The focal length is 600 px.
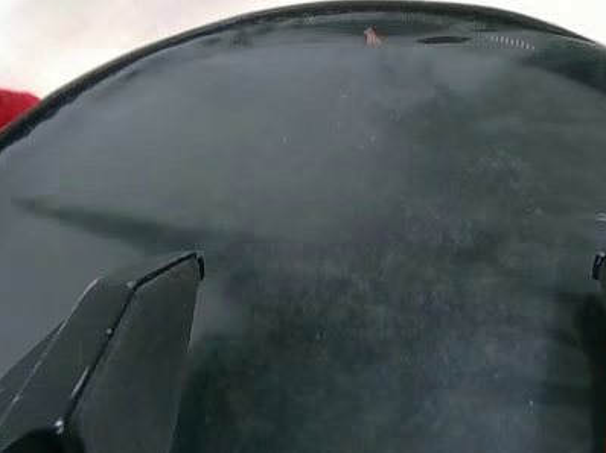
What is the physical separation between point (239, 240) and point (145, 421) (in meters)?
0.053

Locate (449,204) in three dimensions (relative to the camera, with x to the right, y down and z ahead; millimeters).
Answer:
(31, -5, 125)

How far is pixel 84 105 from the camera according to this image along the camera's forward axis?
16.6 cm

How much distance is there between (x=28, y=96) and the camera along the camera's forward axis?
7.31 inches

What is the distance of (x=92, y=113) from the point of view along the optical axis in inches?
6.46

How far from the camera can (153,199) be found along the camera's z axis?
0.140m

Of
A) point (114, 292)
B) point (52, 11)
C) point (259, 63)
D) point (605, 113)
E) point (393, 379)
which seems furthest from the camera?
point (52, 11)

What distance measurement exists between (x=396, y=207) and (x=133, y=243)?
56mm

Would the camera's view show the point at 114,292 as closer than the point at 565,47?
Yes

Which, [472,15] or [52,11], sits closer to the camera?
[472,15]

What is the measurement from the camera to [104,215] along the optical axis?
13.9 cm

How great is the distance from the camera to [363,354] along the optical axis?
105 mm

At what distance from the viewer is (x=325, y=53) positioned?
169mm

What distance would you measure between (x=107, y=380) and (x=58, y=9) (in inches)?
9.37

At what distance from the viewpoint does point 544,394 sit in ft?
0.314

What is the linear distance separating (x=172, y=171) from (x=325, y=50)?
5.8cm

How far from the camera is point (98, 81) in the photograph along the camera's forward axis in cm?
17.2

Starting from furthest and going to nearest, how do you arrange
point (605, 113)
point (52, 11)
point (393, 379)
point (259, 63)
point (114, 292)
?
point (52, 11) > point (259, 63) > point (605, 113) > point (393, 379) > point (114, 292)

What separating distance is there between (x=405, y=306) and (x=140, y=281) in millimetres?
49

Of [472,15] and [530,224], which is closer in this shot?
[530,224]

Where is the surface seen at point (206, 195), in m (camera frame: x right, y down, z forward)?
(-0.022, -0.007, 0.138)

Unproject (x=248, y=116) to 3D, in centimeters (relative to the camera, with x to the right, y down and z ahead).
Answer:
(-1.4, -2.8, 15.6)

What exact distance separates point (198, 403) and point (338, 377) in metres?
0.024
